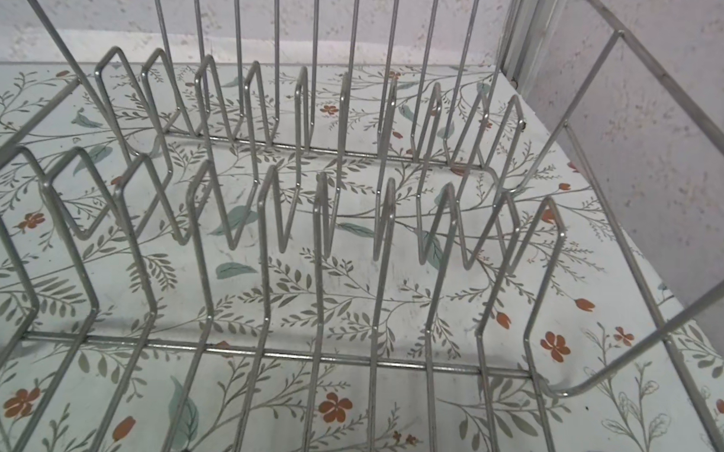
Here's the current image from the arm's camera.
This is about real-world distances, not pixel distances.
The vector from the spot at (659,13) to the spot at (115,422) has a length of 448 mm.
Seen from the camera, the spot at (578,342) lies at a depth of 219 mm.
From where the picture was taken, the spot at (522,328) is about 224 mm away.
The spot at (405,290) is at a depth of 237 mm.
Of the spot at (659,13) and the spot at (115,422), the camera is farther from the spot at (659,13).
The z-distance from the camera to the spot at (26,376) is 192 mm.
